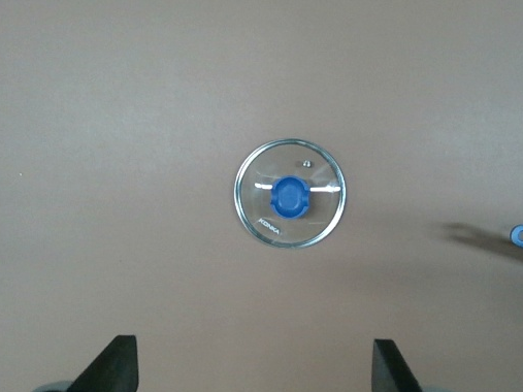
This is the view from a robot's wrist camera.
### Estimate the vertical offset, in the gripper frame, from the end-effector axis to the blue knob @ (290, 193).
5.1 cm up

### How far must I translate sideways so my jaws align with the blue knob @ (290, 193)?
2.3 cm right

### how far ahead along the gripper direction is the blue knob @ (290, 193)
41.4 cm

